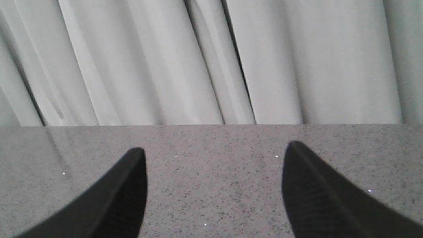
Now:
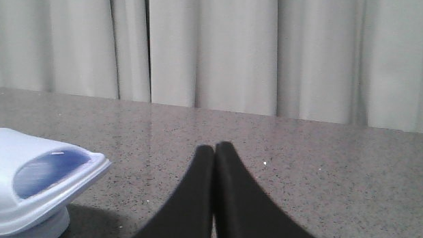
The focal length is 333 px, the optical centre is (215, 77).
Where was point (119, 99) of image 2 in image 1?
[224, 124]
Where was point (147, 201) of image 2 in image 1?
out of view
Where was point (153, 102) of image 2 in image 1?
[258, 123]
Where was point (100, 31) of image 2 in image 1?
[192, 62]
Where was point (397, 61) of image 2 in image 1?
out of view
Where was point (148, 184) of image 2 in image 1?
out of view
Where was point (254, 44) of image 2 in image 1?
[361, 49]
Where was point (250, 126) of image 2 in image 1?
[374, 145]
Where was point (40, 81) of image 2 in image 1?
[151, 116]
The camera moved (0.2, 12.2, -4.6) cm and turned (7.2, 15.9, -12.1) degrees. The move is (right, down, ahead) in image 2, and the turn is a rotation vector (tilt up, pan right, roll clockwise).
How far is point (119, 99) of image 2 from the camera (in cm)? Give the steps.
Same point in image 1: (224, 124)
Lens distortion: small
Corrected for the turn = (224, 124) rotated by (-7.2, -15.9, 12.1) degrees = (114, 161)
Parallax in y = 161 - 99 = 62 px
Pixels from centre = 161 - 77 = 84 px
Depth = (focal length * move down - pixels from centre * move ahead) / parallax = (333 * 12.2 - 84 * (-4.6)) / 62 = (4062.6 - (-386.4)) / 62 = 4449 / 62 = 71.8 cm
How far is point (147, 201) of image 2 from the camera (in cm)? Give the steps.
Same point in image 1: out of view, so can't triangulate
Estimated depth: about 36.6 cm
